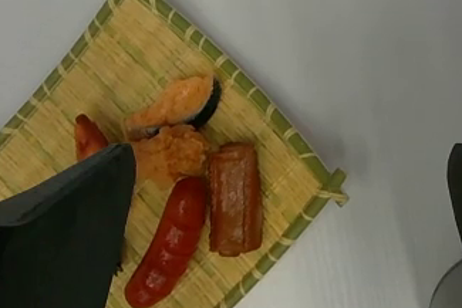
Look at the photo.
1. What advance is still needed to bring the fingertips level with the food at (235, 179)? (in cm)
10.2 cm.
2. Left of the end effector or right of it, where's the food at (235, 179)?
Left.
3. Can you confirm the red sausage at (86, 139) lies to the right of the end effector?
Nope.
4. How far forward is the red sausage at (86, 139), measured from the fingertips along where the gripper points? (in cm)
13.2 cm.
